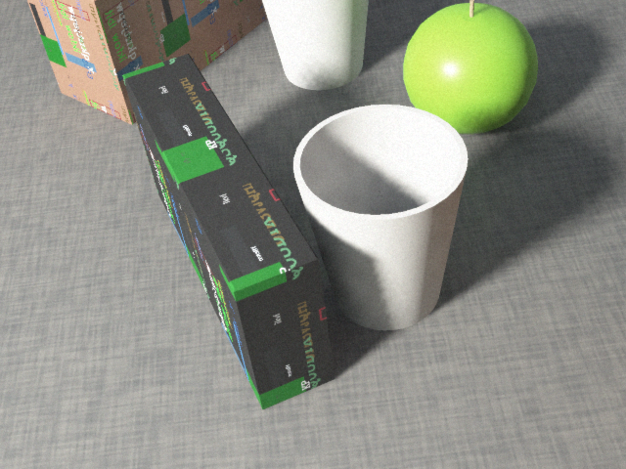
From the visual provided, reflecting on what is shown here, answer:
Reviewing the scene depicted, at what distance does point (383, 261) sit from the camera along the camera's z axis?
399 millimetres

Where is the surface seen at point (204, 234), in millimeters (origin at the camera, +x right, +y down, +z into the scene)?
(-46, 0, 383)

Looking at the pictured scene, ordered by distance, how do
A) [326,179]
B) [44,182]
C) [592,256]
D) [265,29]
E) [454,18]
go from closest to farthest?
[326,179], [592,256], [454,18], [44,182], [265,29]

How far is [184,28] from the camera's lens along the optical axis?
588 millimetres

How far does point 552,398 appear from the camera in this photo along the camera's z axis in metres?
0.411

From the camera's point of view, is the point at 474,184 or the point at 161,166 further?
the point at 474,184

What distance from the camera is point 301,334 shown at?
0.395 metres

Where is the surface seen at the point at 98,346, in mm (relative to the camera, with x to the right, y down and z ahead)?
(-110, 57, 458)

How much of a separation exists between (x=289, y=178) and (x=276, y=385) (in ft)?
0.523

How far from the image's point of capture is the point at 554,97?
562 mm

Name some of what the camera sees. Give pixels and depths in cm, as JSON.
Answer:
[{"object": "cup", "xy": [382, 179], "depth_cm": 45.1}]

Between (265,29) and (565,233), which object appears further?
(265,29)

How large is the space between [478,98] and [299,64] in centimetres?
13.2

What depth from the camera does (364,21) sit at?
22.43 inches

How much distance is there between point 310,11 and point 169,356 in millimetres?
227

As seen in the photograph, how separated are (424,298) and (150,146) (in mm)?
164

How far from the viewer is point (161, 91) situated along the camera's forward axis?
458 mm

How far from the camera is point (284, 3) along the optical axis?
1.769 feet
